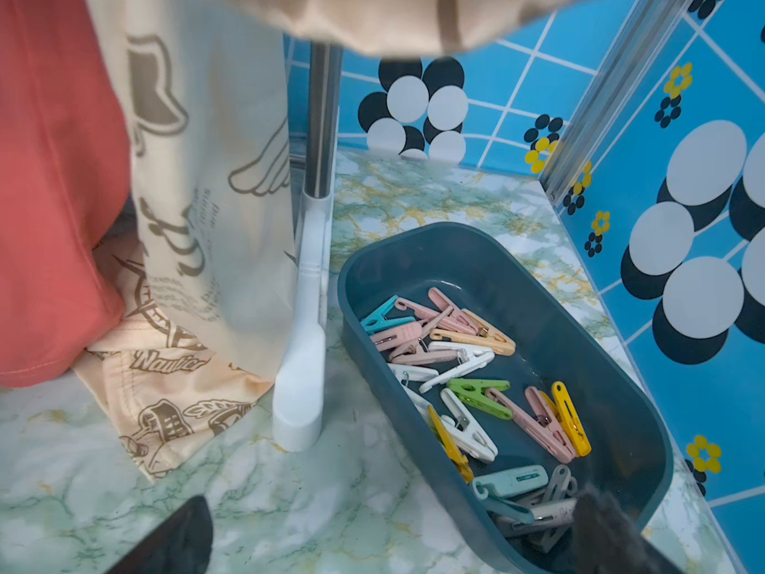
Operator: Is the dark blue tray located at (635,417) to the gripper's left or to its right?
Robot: right
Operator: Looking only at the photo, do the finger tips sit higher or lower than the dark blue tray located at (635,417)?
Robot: lower
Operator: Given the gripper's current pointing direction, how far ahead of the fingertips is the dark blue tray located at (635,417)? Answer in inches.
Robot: 5.9
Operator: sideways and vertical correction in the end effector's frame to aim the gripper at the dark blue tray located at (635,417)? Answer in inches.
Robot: right: 7.2; down: 4.1
